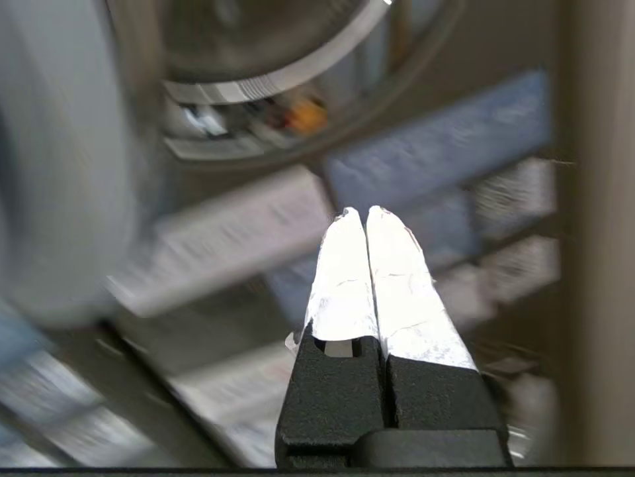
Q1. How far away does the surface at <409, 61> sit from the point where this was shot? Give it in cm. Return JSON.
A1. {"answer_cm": 46.0}

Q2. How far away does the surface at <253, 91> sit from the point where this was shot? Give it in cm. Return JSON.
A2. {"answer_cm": 43.5}

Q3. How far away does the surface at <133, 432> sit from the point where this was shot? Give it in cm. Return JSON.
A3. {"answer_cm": 68.7}

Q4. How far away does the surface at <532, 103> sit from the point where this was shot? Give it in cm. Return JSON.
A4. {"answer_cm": 52.5}

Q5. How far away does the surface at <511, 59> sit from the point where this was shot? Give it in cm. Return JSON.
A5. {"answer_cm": 49.2}

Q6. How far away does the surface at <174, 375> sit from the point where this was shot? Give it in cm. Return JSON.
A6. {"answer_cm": 62.8}

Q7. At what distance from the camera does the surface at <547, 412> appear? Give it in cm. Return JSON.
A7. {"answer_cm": 89.8}

